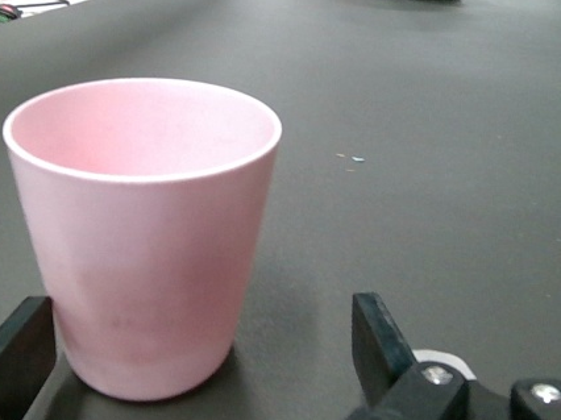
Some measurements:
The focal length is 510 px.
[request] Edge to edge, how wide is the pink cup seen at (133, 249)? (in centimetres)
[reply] 6.2 cm
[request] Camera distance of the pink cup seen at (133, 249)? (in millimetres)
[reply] 119 mm
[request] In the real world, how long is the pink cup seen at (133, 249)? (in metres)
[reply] 0.098 m
